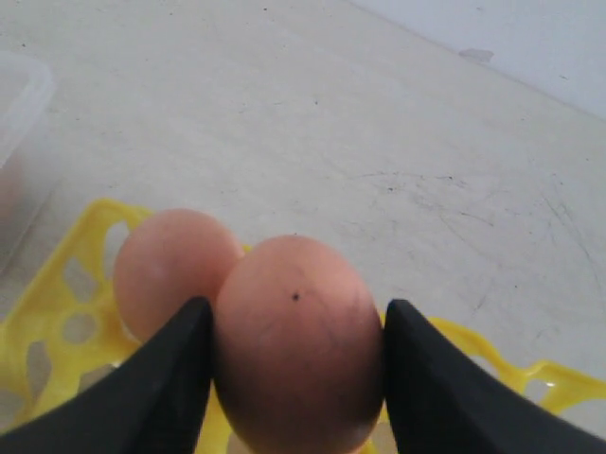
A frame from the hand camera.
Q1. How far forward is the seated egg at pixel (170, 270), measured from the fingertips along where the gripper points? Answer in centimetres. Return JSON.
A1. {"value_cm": 1.8}

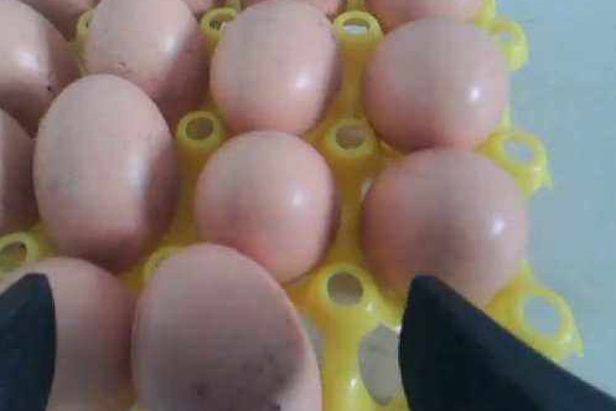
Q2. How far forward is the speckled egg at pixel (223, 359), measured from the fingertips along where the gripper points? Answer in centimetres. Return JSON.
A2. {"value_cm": 0.6}

